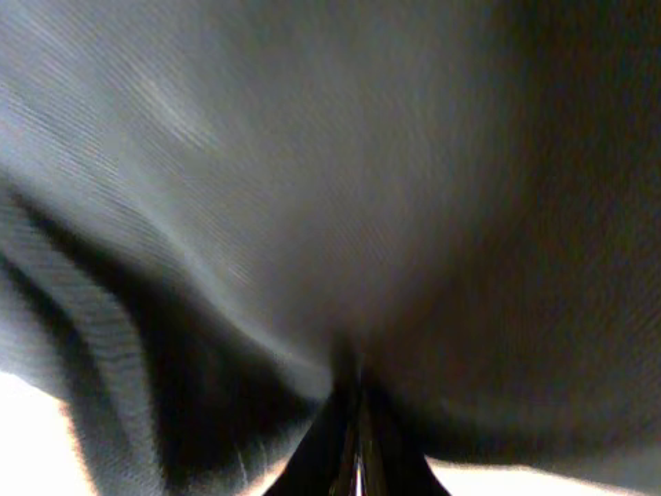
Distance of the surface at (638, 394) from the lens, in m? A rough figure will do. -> 0.08 m
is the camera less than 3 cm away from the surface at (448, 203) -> no
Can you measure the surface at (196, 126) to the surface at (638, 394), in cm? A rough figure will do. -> 10 cm
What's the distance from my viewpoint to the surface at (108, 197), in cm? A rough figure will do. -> 11 cm
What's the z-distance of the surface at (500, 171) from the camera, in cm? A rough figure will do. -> 7 cm
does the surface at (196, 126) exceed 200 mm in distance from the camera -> no
